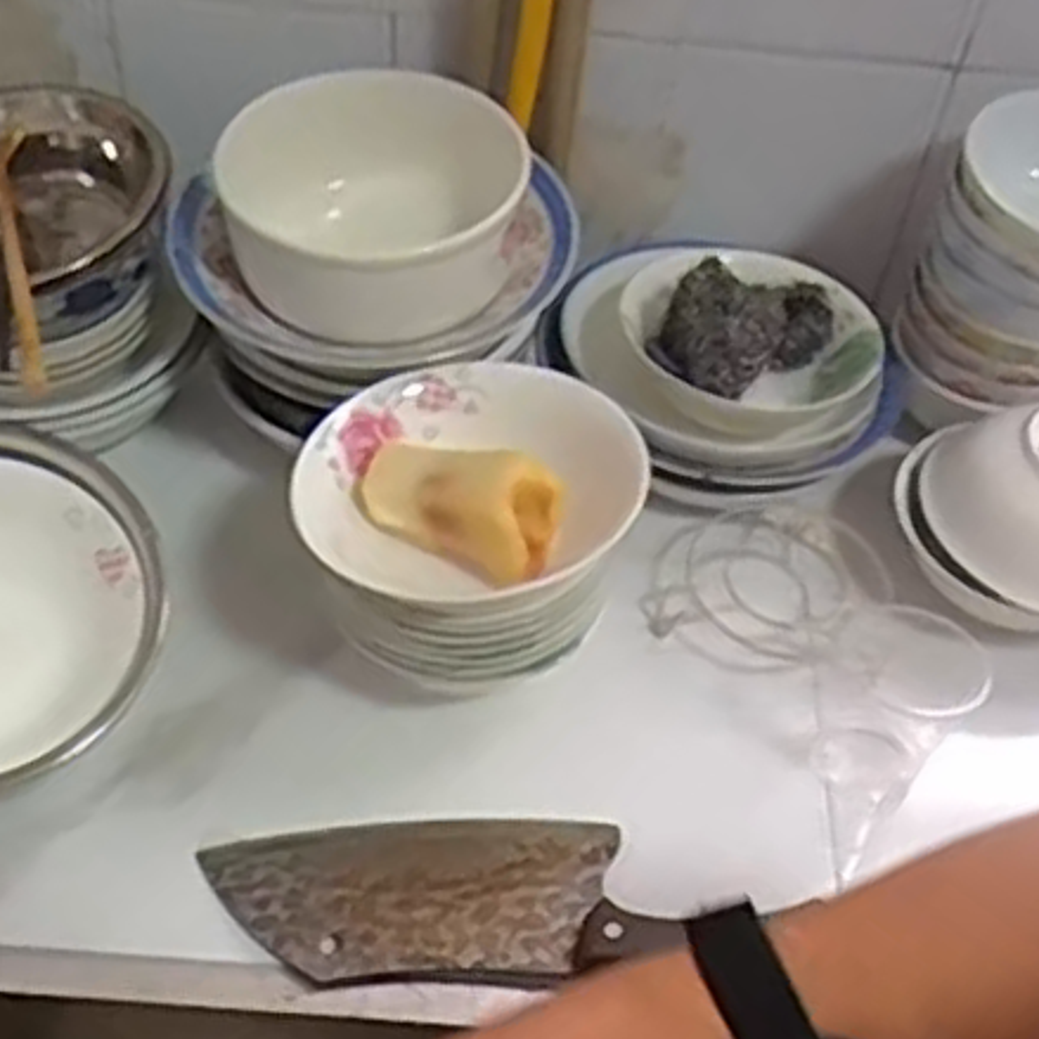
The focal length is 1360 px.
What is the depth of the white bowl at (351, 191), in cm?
68.0
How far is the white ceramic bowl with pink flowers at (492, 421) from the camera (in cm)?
60.9
